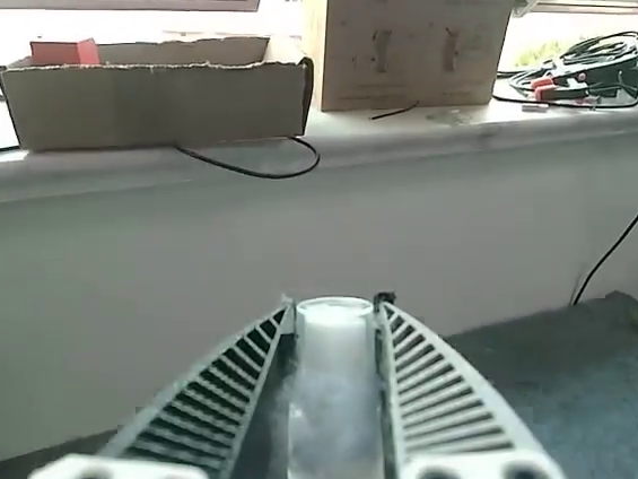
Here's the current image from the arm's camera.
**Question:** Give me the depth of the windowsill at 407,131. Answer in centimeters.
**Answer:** 42.1 cm

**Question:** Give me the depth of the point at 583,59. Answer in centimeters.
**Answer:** 58.2 cm

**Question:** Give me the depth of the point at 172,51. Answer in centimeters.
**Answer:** 41.3 cm

